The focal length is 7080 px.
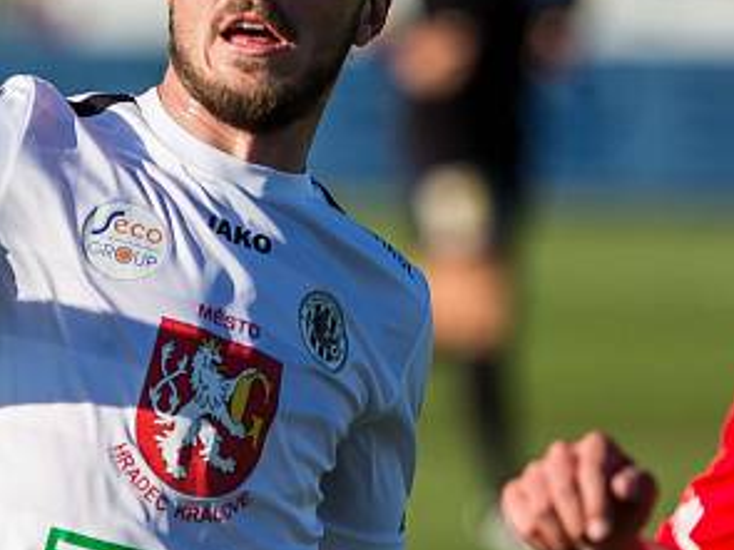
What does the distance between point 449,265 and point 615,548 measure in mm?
16770

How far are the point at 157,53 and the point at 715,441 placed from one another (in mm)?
18736

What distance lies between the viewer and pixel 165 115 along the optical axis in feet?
32.8

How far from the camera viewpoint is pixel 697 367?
34576 millimetres

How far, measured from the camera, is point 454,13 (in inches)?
1002

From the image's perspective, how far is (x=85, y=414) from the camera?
31.2 feet

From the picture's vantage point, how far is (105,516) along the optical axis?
31.0 ft

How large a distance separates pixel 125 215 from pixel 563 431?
2056 centimetres

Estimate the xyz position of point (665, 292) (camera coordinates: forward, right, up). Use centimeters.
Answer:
(4135, 175, -10)

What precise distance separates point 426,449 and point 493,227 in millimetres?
4575

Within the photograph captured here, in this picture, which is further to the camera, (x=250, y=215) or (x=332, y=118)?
(x=332, y=118)

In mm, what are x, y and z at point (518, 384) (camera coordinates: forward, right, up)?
(33497, 718, -518)

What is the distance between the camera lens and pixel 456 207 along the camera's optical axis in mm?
25466

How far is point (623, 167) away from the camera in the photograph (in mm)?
49943

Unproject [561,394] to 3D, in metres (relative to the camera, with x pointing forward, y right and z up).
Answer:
(32.68, 0.90, -0.55)

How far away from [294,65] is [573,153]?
1572 inches

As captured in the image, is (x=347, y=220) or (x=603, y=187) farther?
(x=603, y=187)

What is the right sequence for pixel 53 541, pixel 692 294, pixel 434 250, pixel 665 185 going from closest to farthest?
1. pixel 53 541
2. pixel 434 250
3. pixel 692 294
4. pixel 665 185

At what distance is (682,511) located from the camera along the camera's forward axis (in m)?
9.75

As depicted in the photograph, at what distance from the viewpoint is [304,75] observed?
32.3 feet

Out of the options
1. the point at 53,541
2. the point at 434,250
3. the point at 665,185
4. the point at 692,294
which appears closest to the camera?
the point at 53,541

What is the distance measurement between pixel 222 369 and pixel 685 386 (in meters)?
23.5

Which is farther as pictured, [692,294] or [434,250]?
[692,294]
